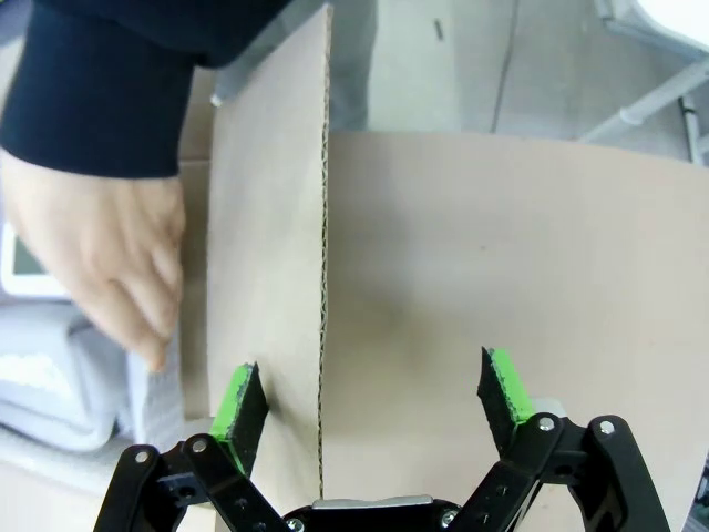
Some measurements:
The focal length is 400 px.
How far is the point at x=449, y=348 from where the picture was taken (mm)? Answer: 314 mm
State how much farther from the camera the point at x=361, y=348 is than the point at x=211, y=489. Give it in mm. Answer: 237 mm
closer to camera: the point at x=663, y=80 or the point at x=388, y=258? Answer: the point at x=388, y=258
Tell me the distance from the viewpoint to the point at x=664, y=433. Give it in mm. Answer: 298 mm
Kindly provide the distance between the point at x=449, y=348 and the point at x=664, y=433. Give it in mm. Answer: 256 mm
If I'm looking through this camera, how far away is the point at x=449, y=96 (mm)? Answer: 1183 mm
